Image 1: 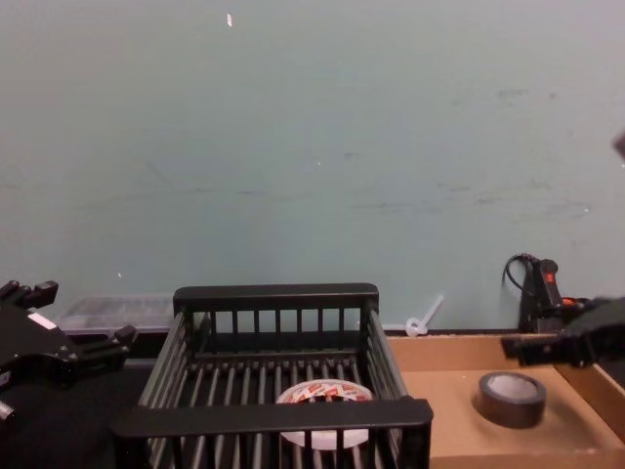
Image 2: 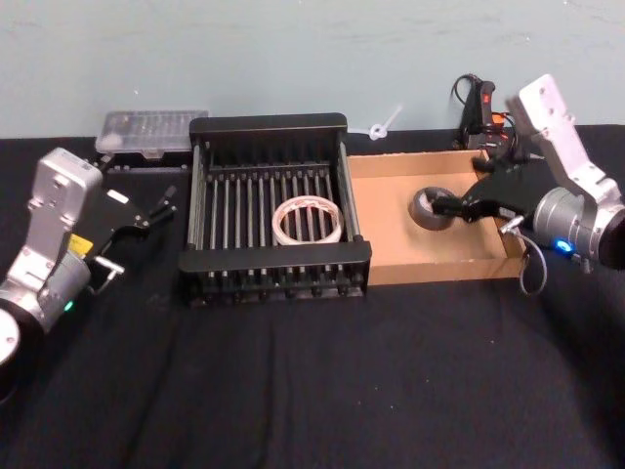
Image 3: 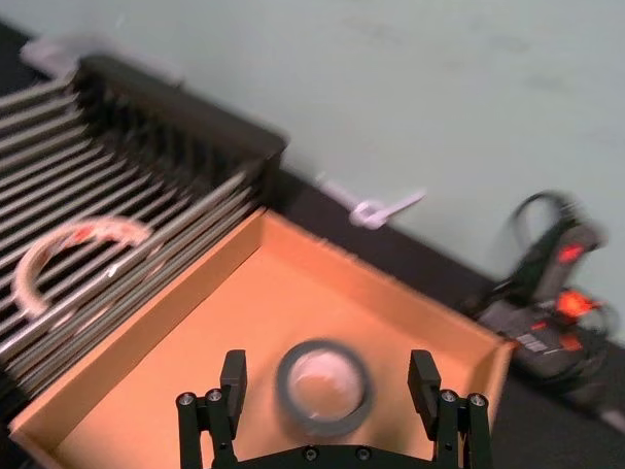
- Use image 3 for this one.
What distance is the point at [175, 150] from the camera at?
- ~35.5 centimetres
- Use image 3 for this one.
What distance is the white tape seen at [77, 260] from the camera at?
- ~29.6 centimetres
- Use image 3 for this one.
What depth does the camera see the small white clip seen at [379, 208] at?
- ~37.4 centimetres
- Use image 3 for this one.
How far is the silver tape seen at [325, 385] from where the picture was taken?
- ~26.2 centimetres
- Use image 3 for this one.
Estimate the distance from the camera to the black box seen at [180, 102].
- ~32.4 centimetres
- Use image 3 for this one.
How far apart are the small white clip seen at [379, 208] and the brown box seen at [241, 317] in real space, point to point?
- ~16.3 centimetres
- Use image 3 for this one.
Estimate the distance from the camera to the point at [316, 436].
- ~23.5 centimetres
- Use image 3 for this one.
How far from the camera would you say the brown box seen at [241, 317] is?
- ~29.1 centimetres
